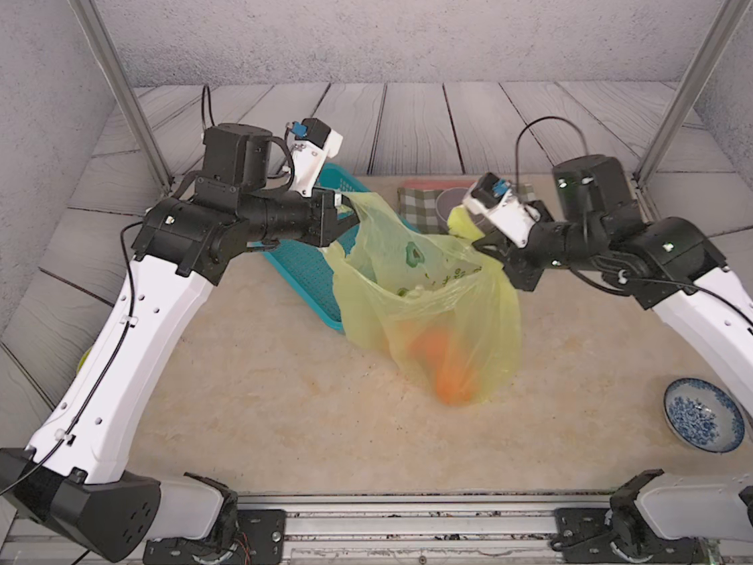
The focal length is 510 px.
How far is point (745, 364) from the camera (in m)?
0.42
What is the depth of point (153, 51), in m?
1.02
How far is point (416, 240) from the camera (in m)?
0.73
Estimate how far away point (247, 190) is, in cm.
53.2
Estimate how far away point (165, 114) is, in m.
1.14
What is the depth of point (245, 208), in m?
0.54
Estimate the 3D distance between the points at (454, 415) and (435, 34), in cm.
71.0
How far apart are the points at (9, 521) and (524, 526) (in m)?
0.77
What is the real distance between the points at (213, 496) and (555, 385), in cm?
58.7
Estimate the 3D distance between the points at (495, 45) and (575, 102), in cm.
24.2
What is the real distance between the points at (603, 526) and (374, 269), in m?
0.50
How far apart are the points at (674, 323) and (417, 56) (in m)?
0.74
